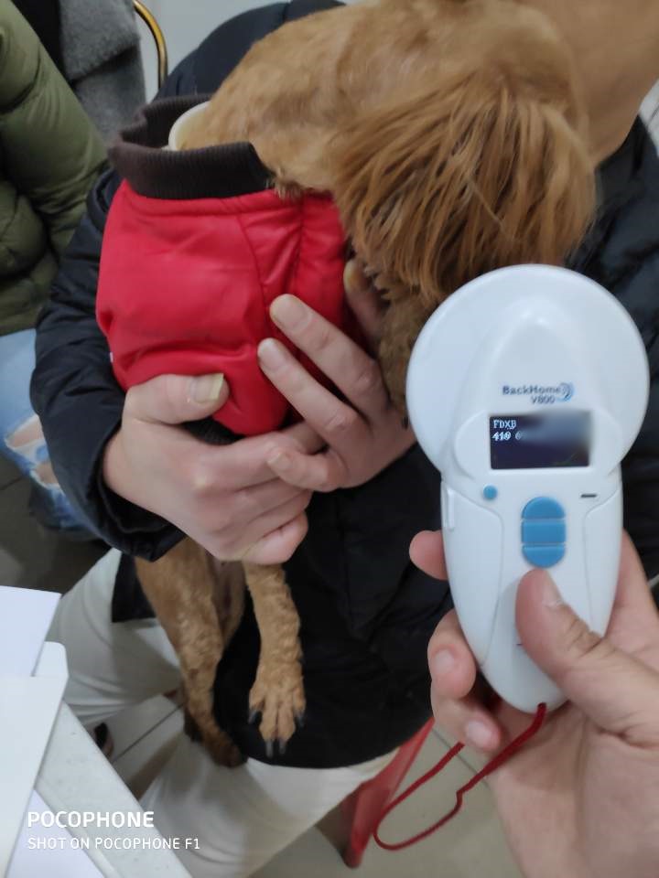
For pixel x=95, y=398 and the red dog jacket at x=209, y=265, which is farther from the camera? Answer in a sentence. Pixel x=95, y=398 is deeper.
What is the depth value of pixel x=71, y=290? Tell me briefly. Estimated at 29.8 inches.
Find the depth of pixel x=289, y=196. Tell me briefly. Around 20.3 inches.
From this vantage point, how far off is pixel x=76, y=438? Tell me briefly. About 26.7 inches.
